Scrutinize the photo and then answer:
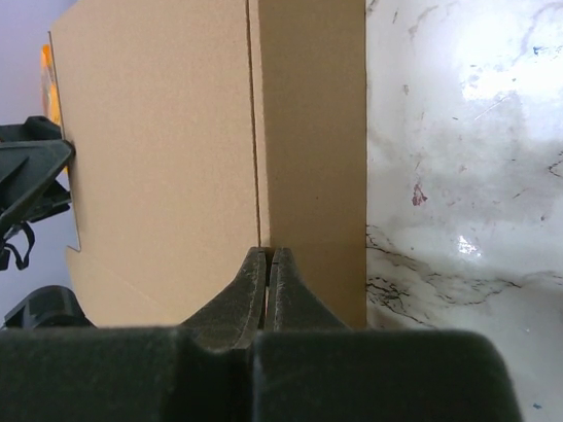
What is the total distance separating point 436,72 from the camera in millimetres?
145

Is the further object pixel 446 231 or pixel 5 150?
pixel 5 150

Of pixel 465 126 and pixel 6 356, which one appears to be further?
pixel 465 126

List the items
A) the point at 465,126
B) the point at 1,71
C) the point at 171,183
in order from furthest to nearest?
the point at 1,71, the point at 171,183, the point at 465,126

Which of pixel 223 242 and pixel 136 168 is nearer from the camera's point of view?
pixel 223 242

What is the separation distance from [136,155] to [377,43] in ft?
0.451

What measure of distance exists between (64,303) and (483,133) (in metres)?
0.483

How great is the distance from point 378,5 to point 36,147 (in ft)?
0.900

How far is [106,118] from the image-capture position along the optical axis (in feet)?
0.816

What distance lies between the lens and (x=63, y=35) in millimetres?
287

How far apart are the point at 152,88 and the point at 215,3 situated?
0.208 feet

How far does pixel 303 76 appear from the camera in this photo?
5.73 inches

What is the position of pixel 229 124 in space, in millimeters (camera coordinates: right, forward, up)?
(-20, 152, 33)

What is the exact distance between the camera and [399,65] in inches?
6.24

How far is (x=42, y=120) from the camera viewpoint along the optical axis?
423 mm

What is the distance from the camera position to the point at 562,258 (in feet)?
0.392

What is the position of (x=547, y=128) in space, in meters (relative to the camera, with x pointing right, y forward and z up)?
(0.080, 0.118, 0.025)

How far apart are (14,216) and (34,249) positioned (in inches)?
18.60

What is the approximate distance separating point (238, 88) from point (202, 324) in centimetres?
8.8

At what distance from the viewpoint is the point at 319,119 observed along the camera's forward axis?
0.154 metres

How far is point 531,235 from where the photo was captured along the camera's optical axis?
126 millimetres

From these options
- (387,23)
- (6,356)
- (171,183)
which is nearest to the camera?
(6,356)

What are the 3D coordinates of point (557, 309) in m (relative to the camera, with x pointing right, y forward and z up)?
(0.086, 0.123, -0.031)
